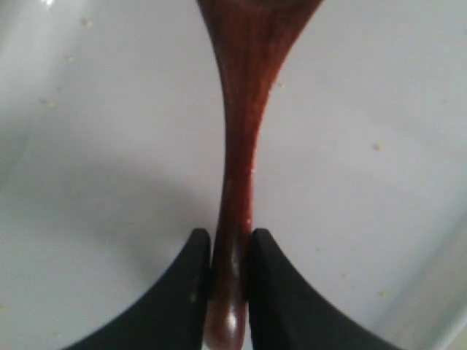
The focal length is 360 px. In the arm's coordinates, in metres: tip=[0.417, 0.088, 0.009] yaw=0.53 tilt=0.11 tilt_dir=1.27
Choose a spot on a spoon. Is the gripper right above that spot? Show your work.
Spoon: pixel (253, 33)
Going straight down, the gripper lands at: (230, 255)
Gap right in the picture ≈ 0.002 m
Gap up in the picture ≈ 0.069 m
Picture right, in the arm's axes = (cos(yaw), sin(yaw)) = (cos(0.53), sin(0.53)) = (0.863, 0.506)
Picture up, in the arm's axes = (-sin(yaw), cos(yaw)) = (-0.506, 0.863)
Move = gap right · picture right + gap up · picture up = 0.002 · (0.863, 0.506) + 0.069 · (-0.506, 0.863) = (-0.033, 0.061) m
Target = tip + move = (0.417, 0.088) + (-0.033, 0.061) = (0.384, 0.149) m
Distance to move = √((-0.033)² + 0.061²) = 0.069 m
Lined up (within 0.02 m)? 0.069 ≥ 0.02, so no
